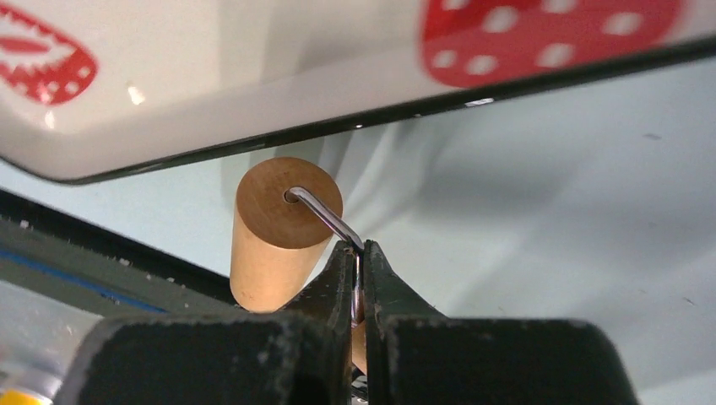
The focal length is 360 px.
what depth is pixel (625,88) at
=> 4.6 inches
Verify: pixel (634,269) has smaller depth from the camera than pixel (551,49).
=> No
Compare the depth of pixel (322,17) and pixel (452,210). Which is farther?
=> Pixel (452,210)
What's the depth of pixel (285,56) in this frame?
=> 5.3 inches
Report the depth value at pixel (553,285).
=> 7.4 inches
